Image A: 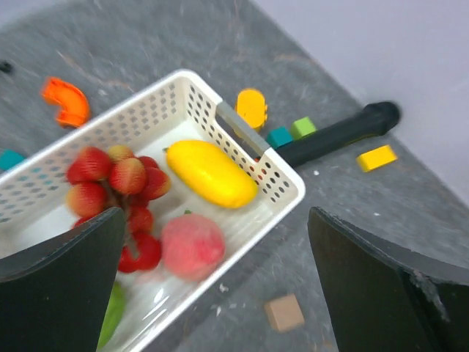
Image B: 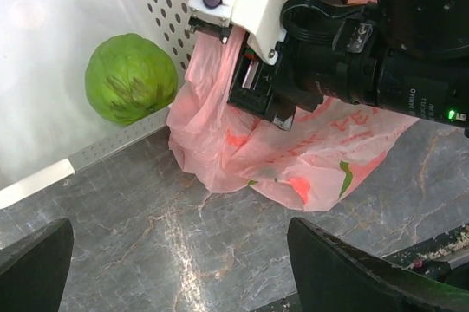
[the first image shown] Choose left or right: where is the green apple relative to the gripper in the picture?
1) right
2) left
2
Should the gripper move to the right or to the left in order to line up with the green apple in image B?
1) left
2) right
1
